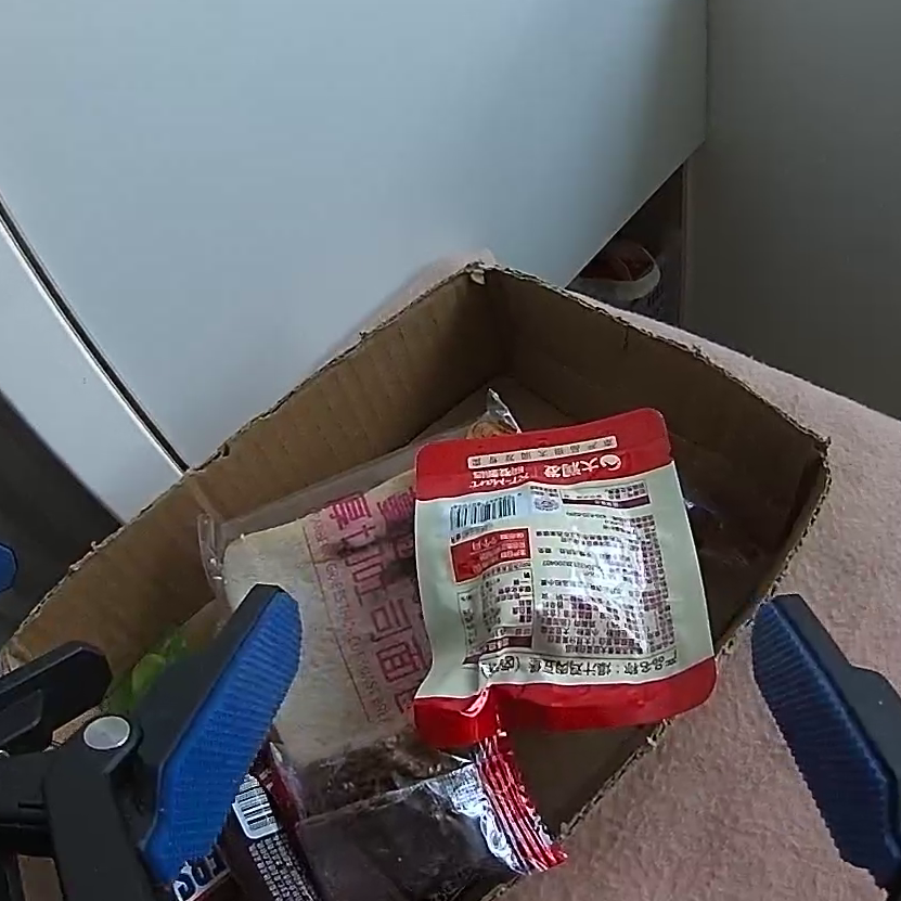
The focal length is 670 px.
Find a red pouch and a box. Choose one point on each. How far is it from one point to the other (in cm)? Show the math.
Red pouch: pixel (556, 558), depth ~ 16.3 cm
Box: pixel (562, 358), depth ~ 26.9 cm
Offset across the image ~ 6.0 cm
Depth offset = 26.9 - 16.3 = 10.6 cm
Total distance = sqrt(offset across the image**2 + depth offset**2) = sqrt(6.0**2 + 10.6**2) = 12.2 cm
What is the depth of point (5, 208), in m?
0.176
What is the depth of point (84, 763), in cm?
6.1
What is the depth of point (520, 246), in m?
0.468
